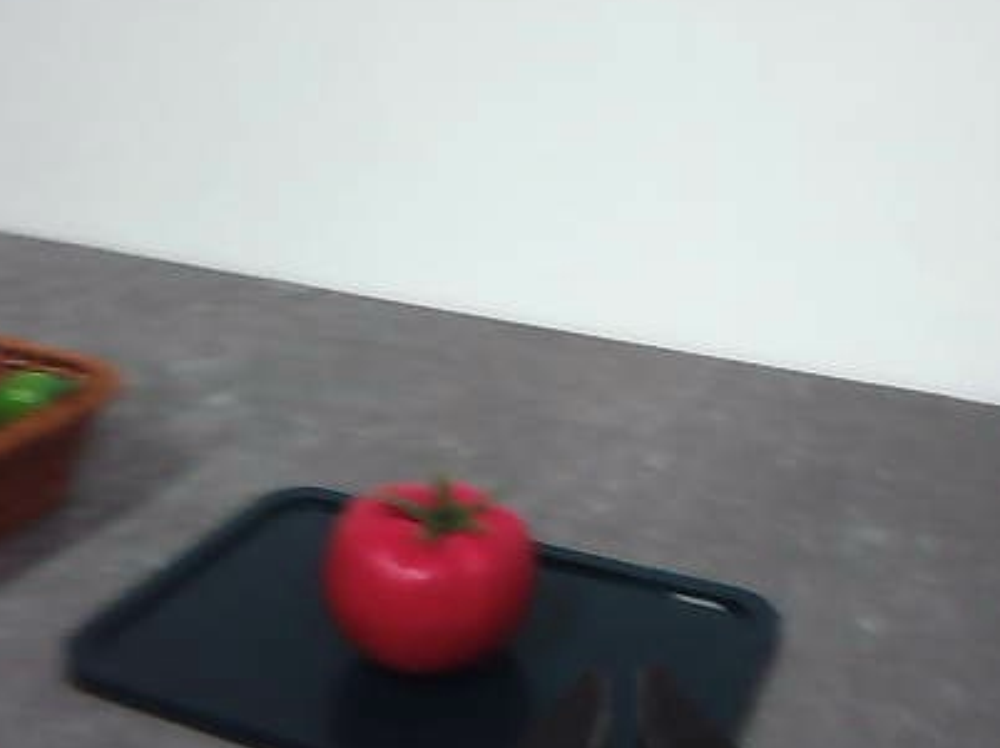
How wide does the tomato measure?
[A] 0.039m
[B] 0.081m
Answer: B
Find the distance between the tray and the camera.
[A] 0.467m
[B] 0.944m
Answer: A
